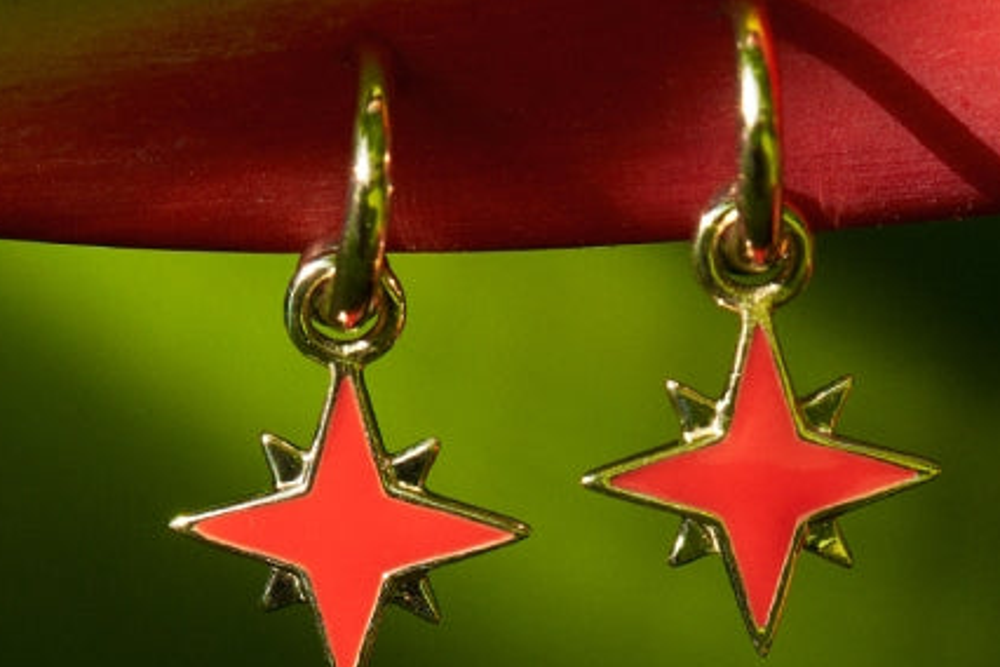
**Question:** I need the length of the earring hoop at (357, 266).
**Answer:** Looks like 1.3 cm.

**Question:** Checking: how far is the earring hoop at (357, 266) from my camera right now?
**Answer:** The depth is 15.1 cm.

**Question:** What distance separates the gold star charm at (761, 475) from the camera?
**Answer:** About 16.0 cm from the camera.

